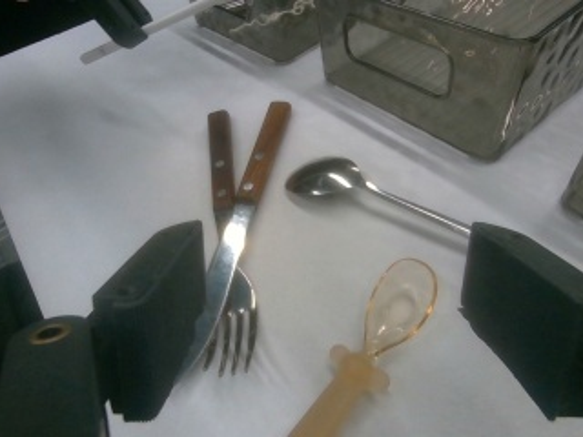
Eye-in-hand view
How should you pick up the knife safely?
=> Grip it by its wooden handle and keep the blade pointed away from people.
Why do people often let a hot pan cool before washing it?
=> Sudden cold water can warp a hot pan, and touching it could burn you.
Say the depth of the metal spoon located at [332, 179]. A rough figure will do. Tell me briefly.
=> Depth: 0.23 m.
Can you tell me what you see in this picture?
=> Two dark gripper fingers reach over a white surface with a wooden-handled knife and fork, a metal spoon, a clear-tipped amber spoon and some translucent grey baskets.
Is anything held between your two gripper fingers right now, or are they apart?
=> Apart, holding nothing
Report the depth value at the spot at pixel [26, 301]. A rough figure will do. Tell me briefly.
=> That's 0.29 m.
